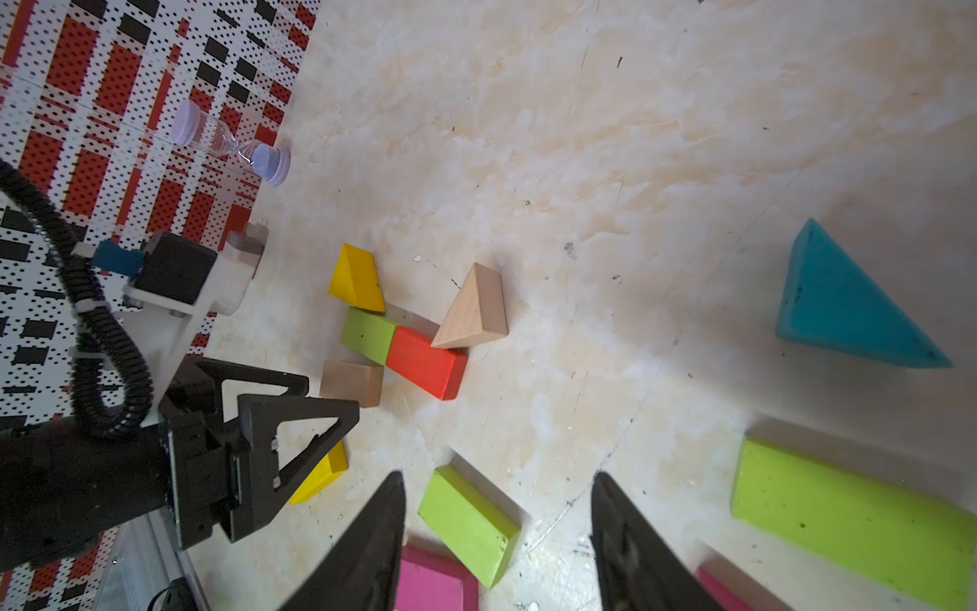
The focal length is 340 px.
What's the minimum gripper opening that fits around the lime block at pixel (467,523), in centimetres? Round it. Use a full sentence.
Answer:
The span of the lime block at pixel (467,523) from edge to edge is 4 cm.
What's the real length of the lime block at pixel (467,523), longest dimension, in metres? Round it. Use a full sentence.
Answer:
The span of the lime block at pixel (467,523) along its longest direction is 0.06 m.
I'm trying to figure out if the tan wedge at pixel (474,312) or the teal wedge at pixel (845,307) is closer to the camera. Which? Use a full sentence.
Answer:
In the depth comparison of the tan wedge at pixel (474,312) and the teal wedge at pixel (845,307), the closer one is the teal wedge.
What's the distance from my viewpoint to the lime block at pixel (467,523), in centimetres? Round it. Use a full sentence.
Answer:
The distance between the lens and the lime block at pixel (467,523) is 20 cm.
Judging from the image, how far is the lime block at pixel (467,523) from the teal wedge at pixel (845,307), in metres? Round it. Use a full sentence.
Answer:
As the crow flies, the lime block at pixel (467,523) to the teal wedge at pixel (845,307) is 0.20 m.
